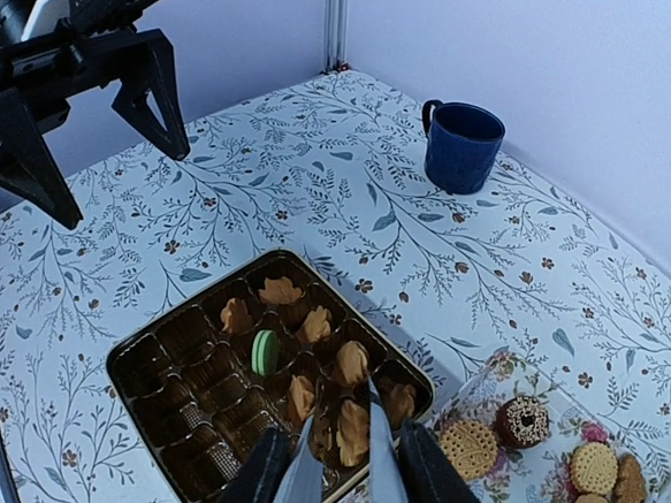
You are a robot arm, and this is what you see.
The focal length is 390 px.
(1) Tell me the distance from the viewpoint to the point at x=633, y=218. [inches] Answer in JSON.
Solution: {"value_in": 17}
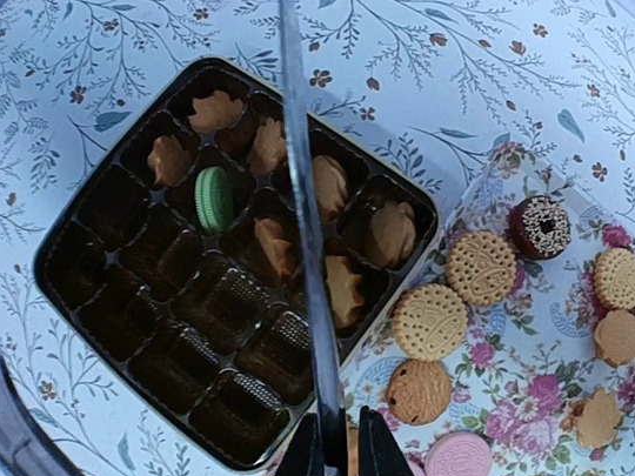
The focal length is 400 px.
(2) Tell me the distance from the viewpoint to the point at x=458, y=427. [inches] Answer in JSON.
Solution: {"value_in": 9}
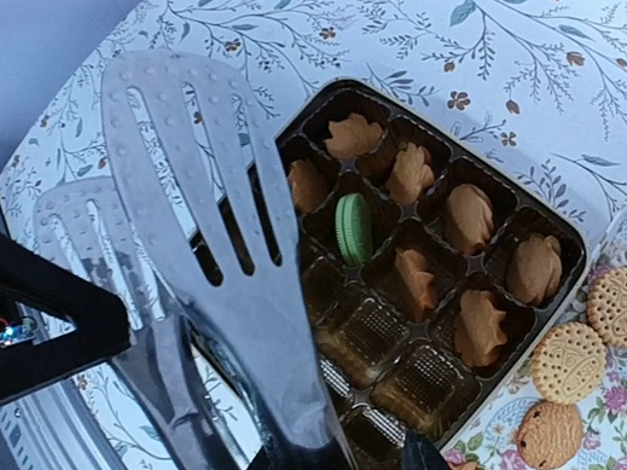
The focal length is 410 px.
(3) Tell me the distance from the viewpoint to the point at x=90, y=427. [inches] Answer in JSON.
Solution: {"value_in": 11}
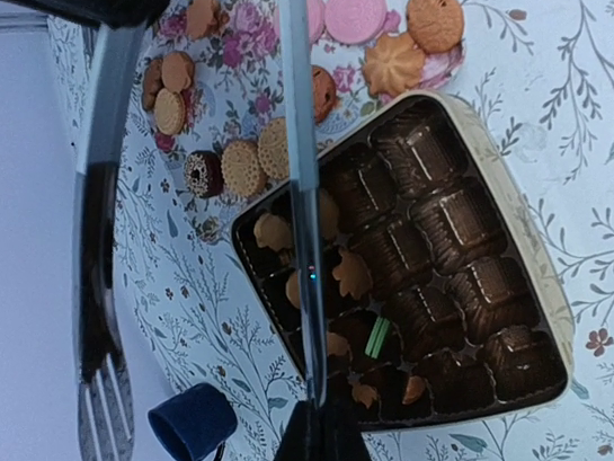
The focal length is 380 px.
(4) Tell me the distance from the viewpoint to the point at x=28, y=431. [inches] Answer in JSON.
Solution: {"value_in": 15}
